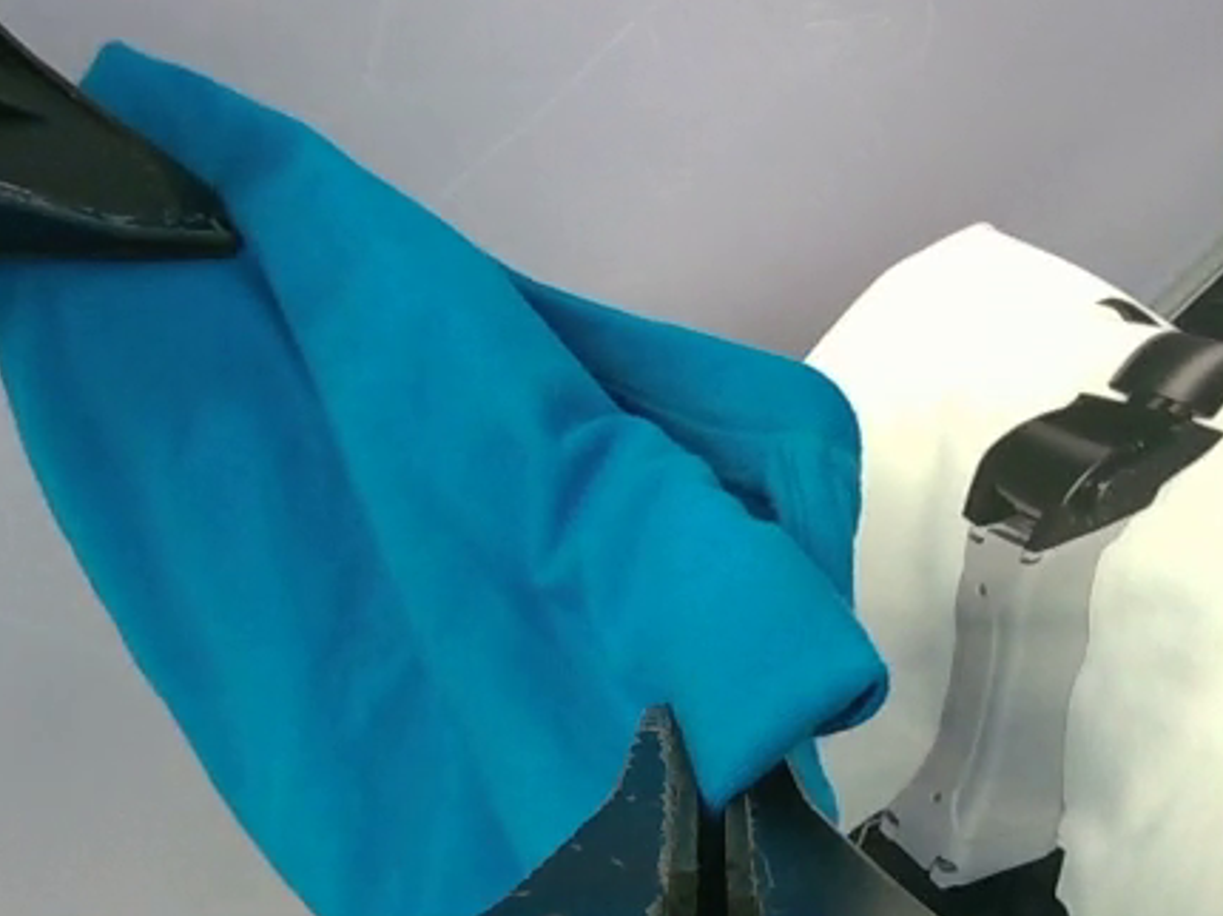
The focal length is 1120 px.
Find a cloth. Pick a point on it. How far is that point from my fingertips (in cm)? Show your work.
Where the fingertips would meet: at (712, 740), depth: about 14.9 cm
Cloth: at (413, 513), depth: about 17.9 cm
Forward = object depth - fingertip depth = 17.9 - 14.9 = 3.0 cm
Right of the fingertips: about -4.8 cm
Down from the fingertips: about -3.3 cm
Straight-line distance = sqrt(forward^2 + right^2 + down^2) = sqrt(3.0^2 + (-4.8)^2 + (-3.3)^2) = 6.6 cm
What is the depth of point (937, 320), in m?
0.362
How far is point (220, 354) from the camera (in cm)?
20.4
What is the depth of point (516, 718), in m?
0.165
